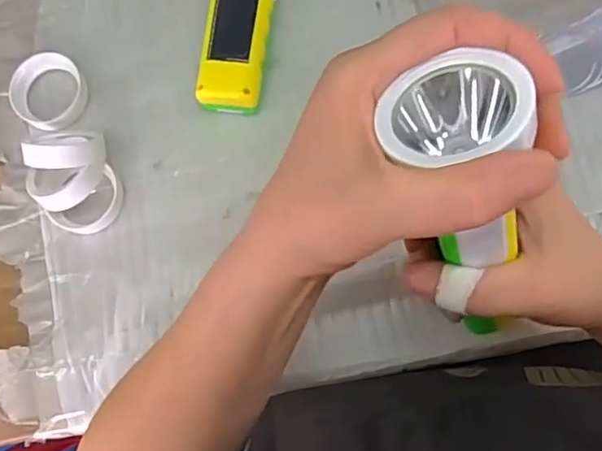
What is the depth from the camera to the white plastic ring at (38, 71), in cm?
42.5
